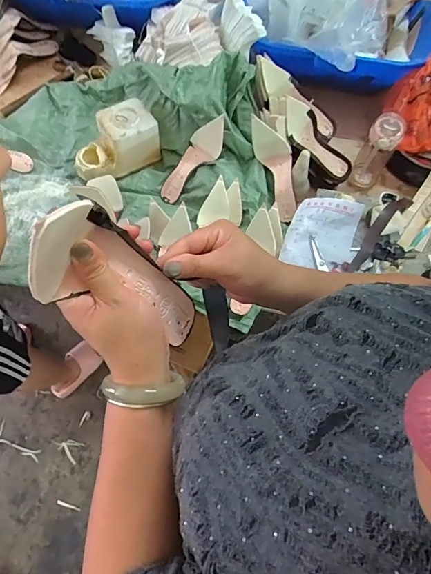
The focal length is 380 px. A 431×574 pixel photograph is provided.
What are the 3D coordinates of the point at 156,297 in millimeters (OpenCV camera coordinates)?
(-53, 10, 346)

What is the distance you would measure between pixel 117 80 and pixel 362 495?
1.08 meters

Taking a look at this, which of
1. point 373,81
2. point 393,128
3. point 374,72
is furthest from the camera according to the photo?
point 373,81

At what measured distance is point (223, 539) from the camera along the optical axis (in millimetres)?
207

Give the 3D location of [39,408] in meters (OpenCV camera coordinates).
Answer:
(-0.668, 0.459, 1.455)

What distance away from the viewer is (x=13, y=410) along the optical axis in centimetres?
144.6

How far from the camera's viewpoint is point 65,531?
1.30m

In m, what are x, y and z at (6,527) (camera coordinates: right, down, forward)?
(-0.721, 0.830, 1.326)

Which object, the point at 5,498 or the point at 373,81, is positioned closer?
the point at 373,81

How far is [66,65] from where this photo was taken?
1.10m

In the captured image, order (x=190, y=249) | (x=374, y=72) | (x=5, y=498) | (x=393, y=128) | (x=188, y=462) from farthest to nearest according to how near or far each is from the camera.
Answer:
1. (x=5, y=498)
2. (x=374, y=72)
3. (x=393, y=128)
4. (x=190, y=249)
5. (x=188, y=462)

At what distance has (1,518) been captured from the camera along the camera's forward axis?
4.381ft

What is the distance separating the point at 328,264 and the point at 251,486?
0.66 m

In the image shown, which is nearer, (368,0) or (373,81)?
(368,0)

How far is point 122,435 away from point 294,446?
0.475ft

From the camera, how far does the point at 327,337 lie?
299 mm

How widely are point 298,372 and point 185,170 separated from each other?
72.8cm

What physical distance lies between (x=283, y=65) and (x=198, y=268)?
80.2 cm

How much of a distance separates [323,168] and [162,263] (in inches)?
27.21

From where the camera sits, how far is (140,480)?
312 mm

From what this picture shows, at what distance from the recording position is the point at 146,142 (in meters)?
0.91

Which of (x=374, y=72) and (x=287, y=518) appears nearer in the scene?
(x=287, y=518)

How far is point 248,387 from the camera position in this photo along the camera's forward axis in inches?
11.67
